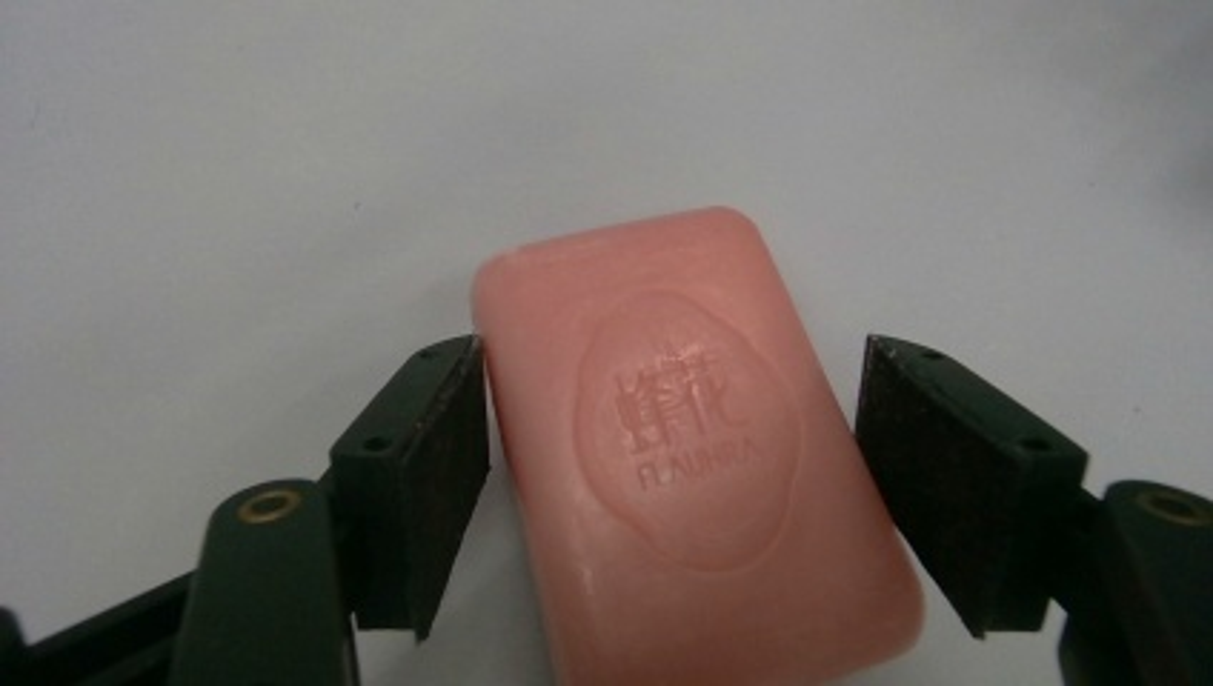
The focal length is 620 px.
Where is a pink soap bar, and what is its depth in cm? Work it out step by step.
Location: (725, 578)
Endpoints: (522, 497), (845, 423)
Apparent size = √((845 - 522)² + (497 - 423)²) = 331 px
Real size ≈ 4.8 cm
Depth = focal length × real size / apparent size = 620 × 4.8 / 331 = 9.0 cm
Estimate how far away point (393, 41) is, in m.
0.160
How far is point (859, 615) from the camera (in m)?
0.075
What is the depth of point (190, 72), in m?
0.153
